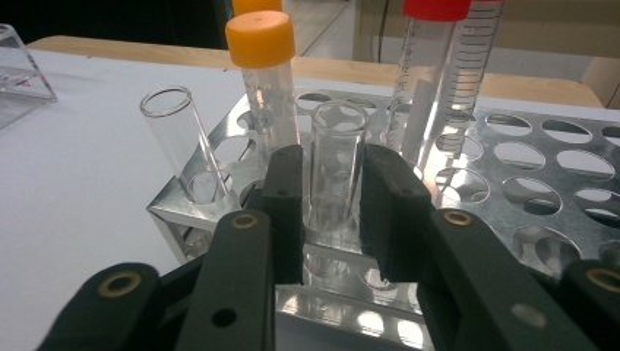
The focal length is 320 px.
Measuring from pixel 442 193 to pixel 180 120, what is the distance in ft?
0.283

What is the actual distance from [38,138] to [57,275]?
166 millimetres

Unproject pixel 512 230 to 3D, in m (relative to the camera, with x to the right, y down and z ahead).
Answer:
(0.063, 0.017, 0.098)

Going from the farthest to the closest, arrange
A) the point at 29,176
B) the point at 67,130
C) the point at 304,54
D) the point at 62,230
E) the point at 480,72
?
the point at 304,54 → the point at 67,130 → the point at 29,176 → the point at 62,230 → the point at 480,72

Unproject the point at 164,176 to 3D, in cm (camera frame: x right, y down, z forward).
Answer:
(-10.9, 0.1, 23.7)

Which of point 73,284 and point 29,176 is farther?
point 29,176

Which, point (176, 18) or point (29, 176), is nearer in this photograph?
point (29, 176)

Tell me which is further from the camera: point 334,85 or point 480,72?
point 334,85

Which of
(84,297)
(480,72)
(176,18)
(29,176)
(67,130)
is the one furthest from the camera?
(176,18)

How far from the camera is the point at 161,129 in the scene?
0.095m

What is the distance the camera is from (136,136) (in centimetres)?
27.6

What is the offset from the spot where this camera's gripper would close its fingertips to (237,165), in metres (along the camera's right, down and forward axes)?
(-0.038, -0.010, 0.017)

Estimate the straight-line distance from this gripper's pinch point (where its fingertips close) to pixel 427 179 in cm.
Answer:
3.7

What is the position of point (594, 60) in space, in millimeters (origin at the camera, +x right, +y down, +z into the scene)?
(1449, -584, 1609)

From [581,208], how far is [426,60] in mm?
73

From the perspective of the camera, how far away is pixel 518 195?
11.2 centimetres

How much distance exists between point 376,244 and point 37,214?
239mm

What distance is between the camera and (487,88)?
358 millimetres

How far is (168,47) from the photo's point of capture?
1.581ft

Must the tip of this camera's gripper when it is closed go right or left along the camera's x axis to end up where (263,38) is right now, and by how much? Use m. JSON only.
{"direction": "left", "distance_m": 0.022}

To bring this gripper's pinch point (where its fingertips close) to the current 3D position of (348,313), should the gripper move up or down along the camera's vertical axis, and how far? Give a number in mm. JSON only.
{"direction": "down", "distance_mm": 49}

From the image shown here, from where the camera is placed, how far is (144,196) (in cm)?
22.2

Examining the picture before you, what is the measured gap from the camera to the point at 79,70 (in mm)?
383

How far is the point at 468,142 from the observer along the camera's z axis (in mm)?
137

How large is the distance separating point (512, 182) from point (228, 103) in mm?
261

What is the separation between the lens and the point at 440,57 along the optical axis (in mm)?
112

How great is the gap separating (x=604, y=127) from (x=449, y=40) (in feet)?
0.313
